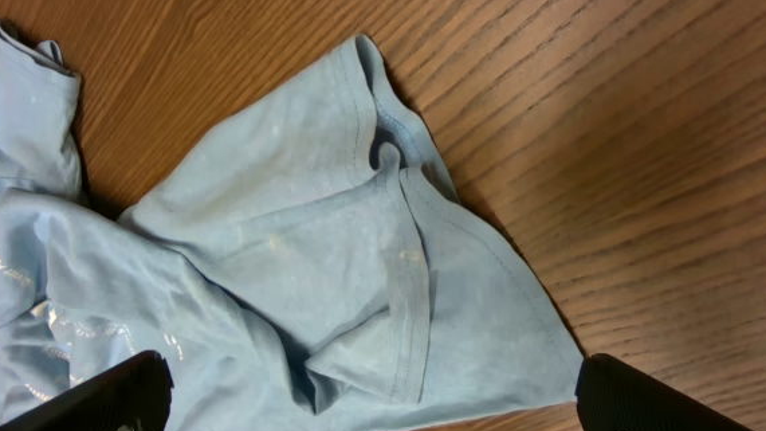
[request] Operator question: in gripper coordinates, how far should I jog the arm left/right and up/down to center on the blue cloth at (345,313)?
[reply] 0.016 m left, then 0.081 m down.
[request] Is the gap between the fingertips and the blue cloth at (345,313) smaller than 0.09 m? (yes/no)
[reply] No.
